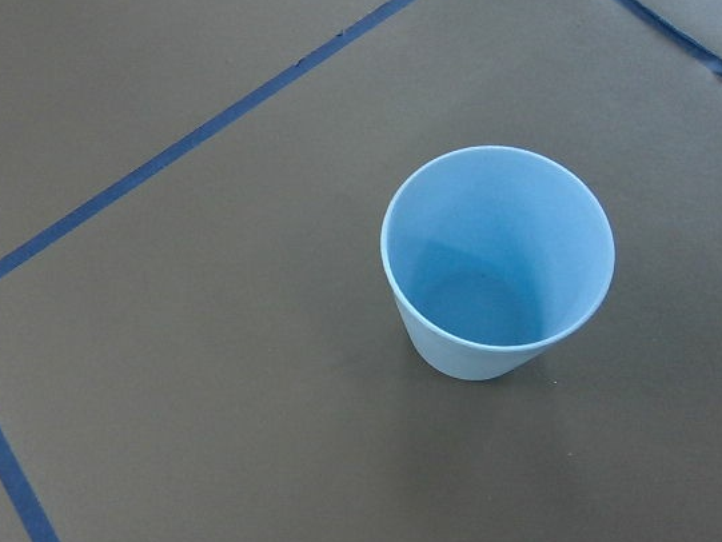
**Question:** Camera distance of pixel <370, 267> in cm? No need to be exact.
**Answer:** Approximately 30cm.

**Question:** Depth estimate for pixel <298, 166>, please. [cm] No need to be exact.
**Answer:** That's 33cm.

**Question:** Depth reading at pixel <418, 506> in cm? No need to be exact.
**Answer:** Around 25cm.

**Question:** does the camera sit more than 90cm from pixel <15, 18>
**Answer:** no

